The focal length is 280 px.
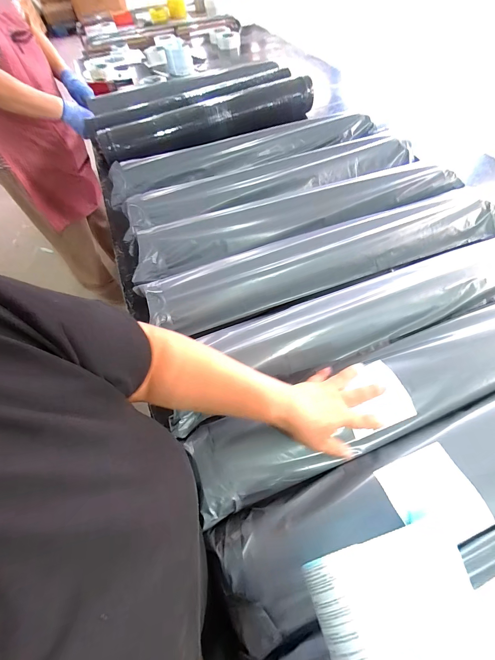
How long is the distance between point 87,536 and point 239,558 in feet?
0.821

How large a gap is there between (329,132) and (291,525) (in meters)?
0.962

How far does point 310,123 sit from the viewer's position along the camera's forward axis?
31.93 inches

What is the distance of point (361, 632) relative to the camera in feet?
0.723

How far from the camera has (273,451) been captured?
1.304 ft

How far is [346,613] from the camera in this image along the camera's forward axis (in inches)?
9.05

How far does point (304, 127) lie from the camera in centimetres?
81.3

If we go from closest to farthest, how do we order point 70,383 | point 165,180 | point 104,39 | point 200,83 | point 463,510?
point 70,383 → point 463,510 → point 165,180 → point 200,83 → point 104,39

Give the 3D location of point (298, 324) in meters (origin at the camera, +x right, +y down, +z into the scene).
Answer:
(0.088, -0.010, 0.475)

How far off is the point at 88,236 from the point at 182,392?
1647mm

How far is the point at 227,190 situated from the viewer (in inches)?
28.15

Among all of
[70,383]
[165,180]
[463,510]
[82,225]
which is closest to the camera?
[70,383]

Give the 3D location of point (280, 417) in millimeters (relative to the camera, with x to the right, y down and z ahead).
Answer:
(42, 109, 349)

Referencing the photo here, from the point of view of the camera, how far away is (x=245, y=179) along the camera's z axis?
73.7 cm

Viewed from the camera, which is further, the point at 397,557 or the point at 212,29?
the point at 212,29

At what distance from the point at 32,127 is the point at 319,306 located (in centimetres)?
139.3

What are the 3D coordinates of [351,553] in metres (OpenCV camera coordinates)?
(0.095, 0.203, 0.254)

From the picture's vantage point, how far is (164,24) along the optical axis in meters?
1.648

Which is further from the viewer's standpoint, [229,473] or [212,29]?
[212,29]

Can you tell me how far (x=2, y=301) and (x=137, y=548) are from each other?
0.178 m

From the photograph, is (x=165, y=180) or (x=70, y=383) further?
(x=165, y=180)

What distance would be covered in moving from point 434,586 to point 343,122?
3.371ft

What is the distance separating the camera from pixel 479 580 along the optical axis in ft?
1.000
